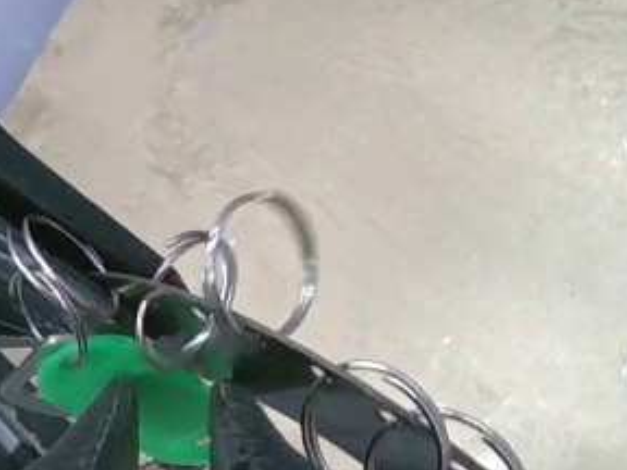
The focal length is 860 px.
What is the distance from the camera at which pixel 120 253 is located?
14.9cm

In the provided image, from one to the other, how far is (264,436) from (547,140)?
341 millimetres

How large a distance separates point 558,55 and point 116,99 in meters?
0.303

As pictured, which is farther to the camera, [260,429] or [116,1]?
[116,1]

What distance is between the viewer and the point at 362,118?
1.598 feet

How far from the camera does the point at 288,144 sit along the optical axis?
1.657ft

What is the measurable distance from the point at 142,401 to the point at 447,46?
1.201ft

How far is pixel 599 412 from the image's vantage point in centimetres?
36.3

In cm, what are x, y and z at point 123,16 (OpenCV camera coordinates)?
(-14.3, -16.3, 64.1)

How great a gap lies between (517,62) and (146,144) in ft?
0.790

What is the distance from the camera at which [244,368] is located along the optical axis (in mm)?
142

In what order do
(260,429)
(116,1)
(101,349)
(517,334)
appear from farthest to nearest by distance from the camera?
(116,1) → (517,334) → (101,349) → (260,429)

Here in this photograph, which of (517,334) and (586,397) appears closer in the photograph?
(586,397)

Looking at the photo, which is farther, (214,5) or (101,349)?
(214,5)

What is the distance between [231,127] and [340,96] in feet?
0.243

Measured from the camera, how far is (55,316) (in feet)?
0.467

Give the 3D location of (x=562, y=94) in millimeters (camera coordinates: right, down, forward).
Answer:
(115, -65, 433)

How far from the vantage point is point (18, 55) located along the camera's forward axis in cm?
68.2

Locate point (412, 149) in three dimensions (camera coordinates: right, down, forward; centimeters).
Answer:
(4.9, -4.4, 46.2)

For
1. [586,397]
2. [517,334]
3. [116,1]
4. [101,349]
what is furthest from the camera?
[116,1]

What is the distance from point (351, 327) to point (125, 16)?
33.3cm

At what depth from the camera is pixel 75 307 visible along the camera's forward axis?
0.460 ft

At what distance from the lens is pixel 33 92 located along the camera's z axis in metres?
0.664
